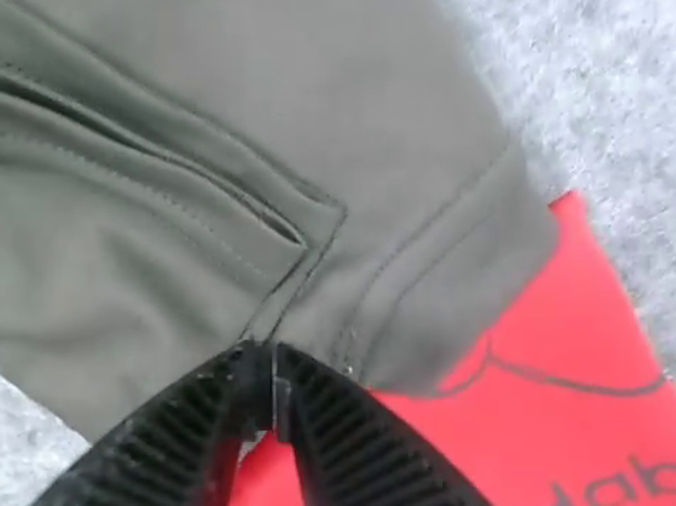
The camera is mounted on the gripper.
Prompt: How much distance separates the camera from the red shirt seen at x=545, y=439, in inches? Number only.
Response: 6.2

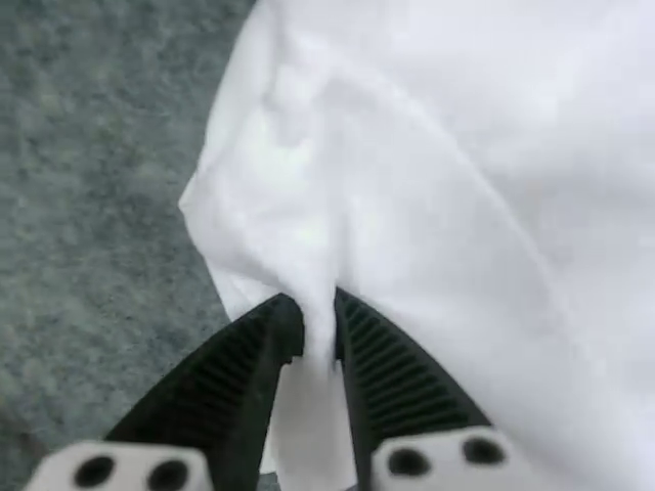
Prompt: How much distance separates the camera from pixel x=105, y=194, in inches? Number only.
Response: 4.2

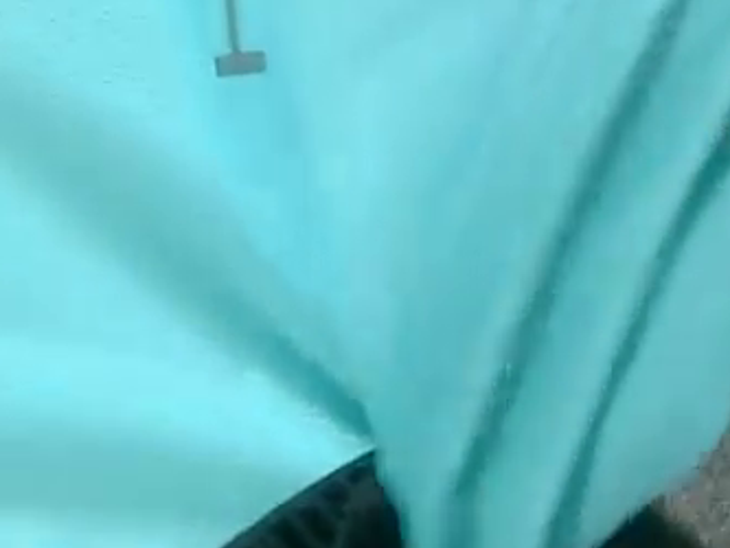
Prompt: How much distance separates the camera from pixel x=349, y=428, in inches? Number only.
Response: 5.7

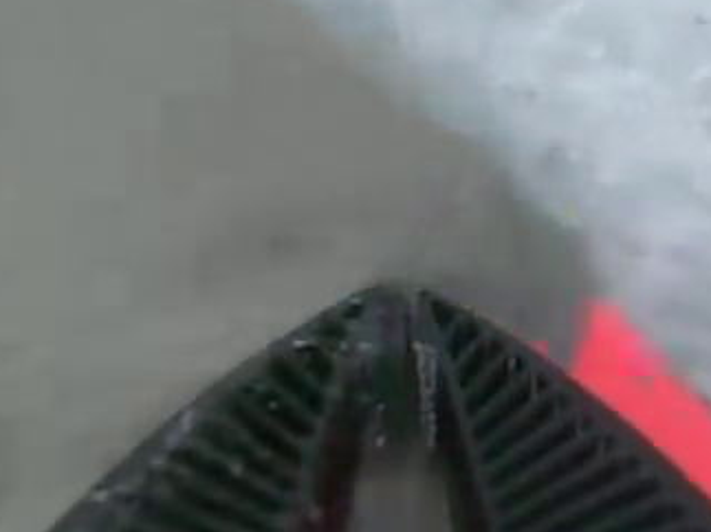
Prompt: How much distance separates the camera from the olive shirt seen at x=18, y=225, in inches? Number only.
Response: 5.6

